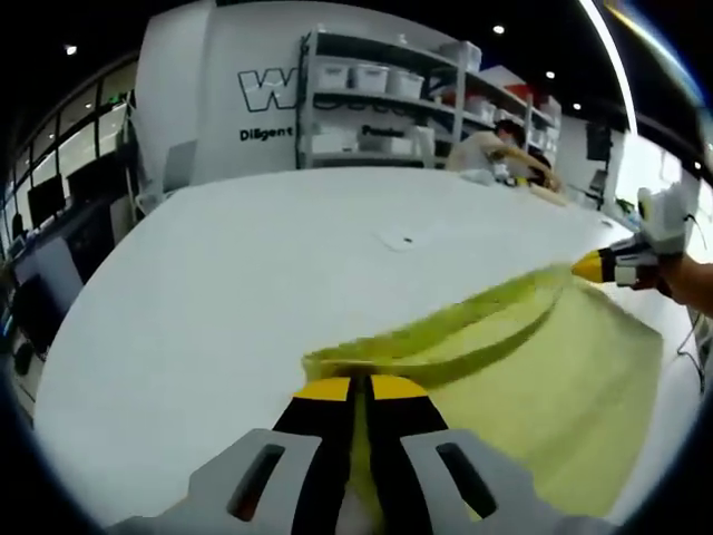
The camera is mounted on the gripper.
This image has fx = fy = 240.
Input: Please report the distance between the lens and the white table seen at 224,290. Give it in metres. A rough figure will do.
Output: approximately 0.19m
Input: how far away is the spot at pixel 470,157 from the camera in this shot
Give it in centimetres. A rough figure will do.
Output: approximately 116cm
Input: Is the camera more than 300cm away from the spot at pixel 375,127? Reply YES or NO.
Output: NO
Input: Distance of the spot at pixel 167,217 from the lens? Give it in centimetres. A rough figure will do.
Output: approximately 36cm
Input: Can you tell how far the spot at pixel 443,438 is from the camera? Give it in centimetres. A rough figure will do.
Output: approximately 6cm
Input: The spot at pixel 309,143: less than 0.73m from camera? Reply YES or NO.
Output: NO
